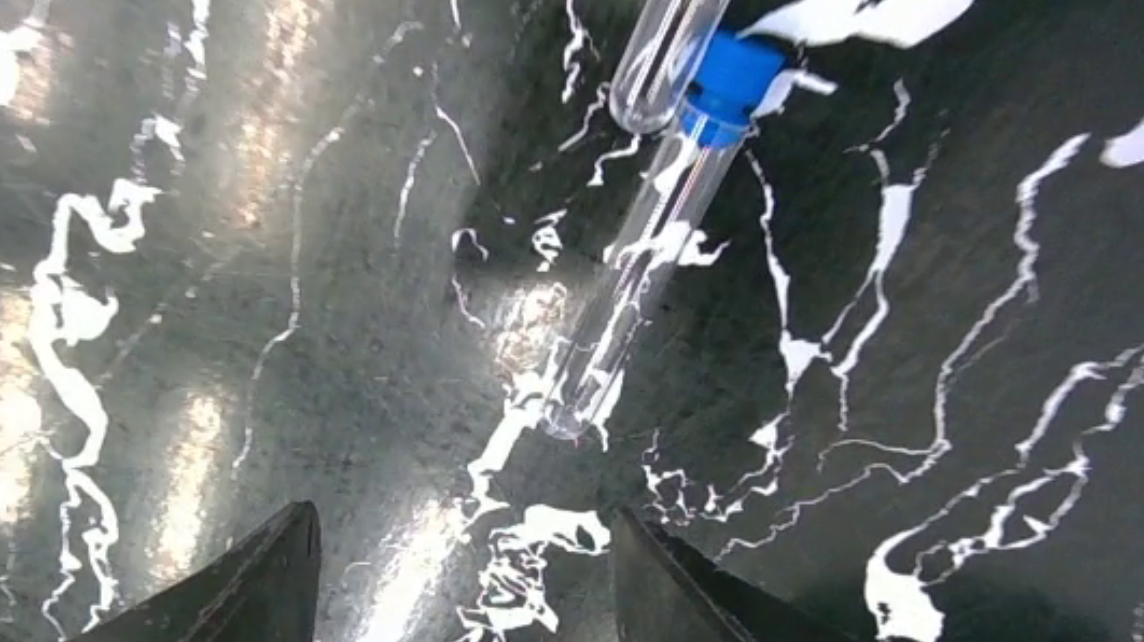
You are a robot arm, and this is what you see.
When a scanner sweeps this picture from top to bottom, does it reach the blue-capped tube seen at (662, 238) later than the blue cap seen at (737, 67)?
yes

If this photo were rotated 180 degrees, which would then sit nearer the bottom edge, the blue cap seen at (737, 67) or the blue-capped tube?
the blue cap

